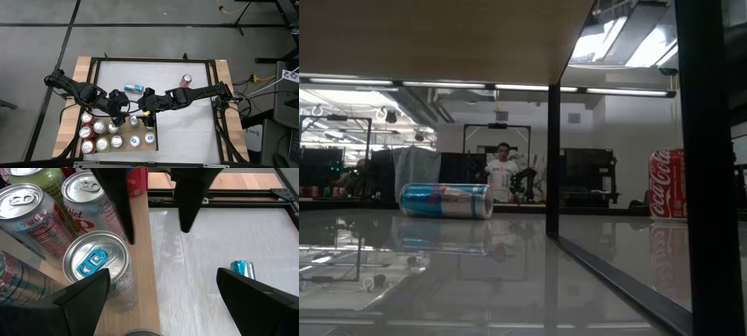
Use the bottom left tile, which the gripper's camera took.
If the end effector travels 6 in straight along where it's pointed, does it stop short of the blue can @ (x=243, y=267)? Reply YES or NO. YES
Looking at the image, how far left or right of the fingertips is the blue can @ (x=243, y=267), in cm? 21.4 cm to the right
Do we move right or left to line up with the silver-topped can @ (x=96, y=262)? Left
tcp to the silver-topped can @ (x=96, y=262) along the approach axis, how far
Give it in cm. Approximately 1.5 cm
